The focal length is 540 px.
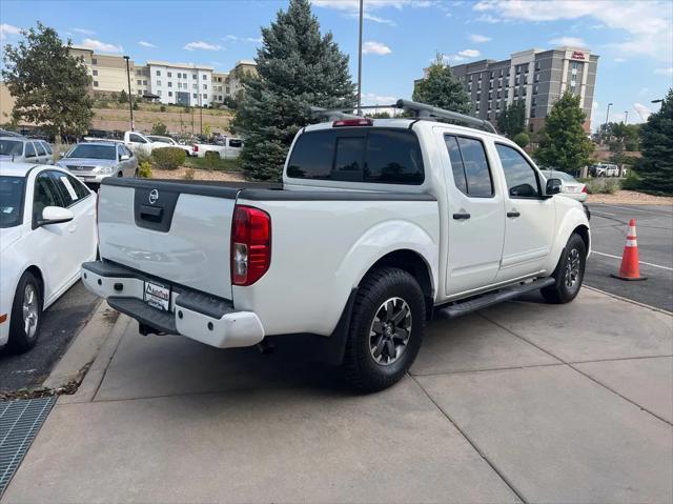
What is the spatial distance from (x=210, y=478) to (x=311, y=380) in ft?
4.43

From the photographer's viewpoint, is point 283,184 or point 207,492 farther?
point 283,184

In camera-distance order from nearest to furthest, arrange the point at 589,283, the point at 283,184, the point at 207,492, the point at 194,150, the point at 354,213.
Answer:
the point at 207,492, the point at 354,213, the point at 283,184, the point at 589,283, the point at 194,150

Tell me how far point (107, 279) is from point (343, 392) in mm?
1852

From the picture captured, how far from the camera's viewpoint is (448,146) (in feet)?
14.5

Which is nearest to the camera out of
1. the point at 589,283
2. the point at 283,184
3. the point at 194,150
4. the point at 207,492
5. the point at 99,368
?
the point at 207,492

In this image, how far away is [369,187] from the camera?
453 centimetres

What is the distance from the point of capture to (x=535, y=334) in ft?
17.5

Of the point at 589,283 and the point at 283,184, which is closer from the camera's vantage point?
the point at 283,184

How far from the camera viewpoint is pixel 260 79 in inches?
760

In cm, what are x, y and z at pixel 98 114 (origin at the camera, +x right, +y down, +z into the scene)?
(-3302, -1910, 7519)

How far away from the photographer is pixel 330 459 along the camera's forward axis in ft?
10.0

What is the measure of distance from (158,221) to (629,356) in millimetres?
4134

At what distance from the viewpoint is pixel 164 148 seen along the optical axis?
69.7 ft

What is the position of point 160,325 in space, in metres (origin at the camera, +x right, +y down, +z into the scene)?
(-1.09, 0.46, 3.36)

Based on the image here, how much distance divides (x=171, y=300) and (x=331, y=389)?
131 cm

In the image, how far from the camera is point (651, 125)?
2964cm

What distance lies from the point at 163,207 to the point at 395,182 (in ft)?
6.04

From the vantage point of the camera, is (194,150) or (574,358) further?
(194,150)

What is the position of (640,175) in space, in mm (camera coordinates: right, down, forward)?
(16814, -4240, 29953)

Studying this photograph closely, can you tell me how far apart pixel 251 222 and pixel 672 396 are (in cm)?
341

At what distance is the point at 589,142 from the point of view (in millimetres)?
32719

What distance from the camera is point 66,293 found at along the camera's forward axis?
251 inches
